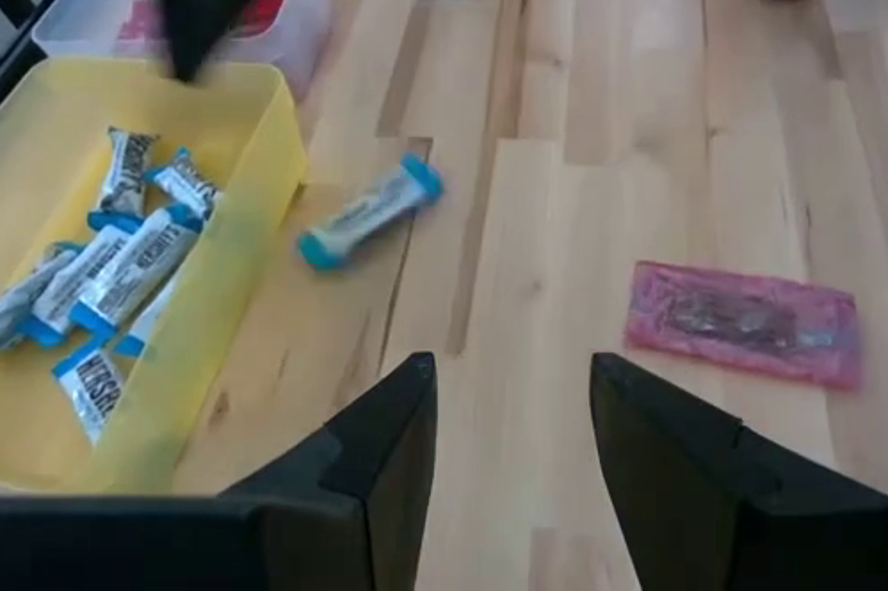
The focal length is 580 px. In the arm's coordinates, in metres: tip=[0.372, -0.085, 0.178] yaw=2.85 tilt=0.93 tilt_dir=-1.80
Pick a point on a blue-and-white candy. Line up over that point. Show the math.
Blue-and-white candy: pixel (369, 212)
Where the gripper would land: (521, 537)
Error right in the picture ≈ -0.082 m
Error up in the picture ≈ 0.182 m
Picture right, in the arm's axes = (cos(yaw), sin(yaw)) = (cos(2.85), sin(2.85)) = (-0.958, 0.287)
Picture up, in the arm's axes = (-sin(yaw), cos(yaw)) = (-0.287, -0.958)
Move = error right × picture right + error up × picture up = -0.082 × (-0.958, 0.287) + 0.182 × (-0.287, -0.958) = (0.026, -0.198) m
Target = tip + move = (0.372, -0.085) + (0.026, -0.198) = (0.398, -0.283) m
Distance to move = √(0.026² + (-0.198)²) = 0.200 m
Lined up before the move (within 0.02 m)? 0.200 ≥ 0.02, so no
